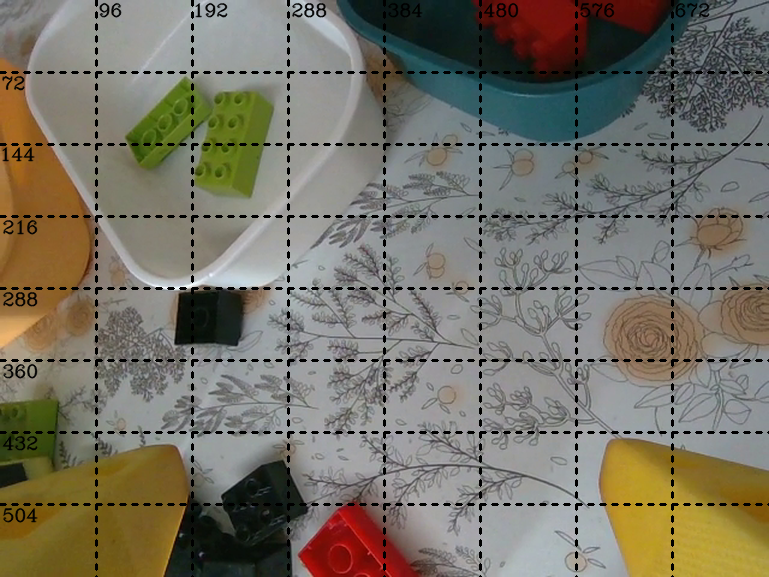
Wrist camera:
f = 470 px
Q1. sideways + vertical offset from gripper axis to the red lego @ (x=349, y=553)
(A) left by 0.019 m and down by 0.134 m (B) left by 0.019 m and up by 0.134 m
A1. A

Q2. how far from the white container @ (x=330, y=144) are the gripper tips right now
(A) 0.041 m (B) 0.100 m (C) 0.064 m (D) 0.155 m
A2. D

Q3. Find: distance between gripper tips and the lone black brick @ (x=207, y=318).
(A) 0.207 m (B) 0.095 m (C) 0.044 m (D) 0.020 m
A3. A

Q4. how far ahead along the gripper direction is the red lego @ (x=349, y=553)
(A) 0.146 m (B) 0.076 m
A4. B

